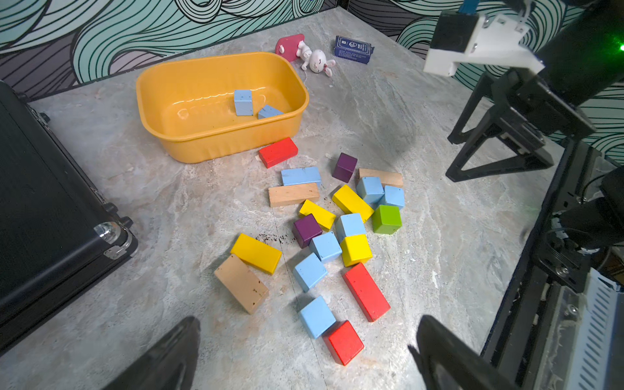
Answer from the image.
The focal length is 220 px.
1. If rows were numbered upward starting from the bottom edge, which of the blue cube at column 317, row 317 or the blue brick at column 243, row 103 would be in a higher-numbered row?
The blue brick
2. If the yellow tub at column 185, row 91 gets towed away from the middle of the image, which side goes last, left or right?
Right
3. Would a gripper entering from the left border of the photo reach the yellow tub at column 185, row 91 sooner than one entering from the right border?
Yes
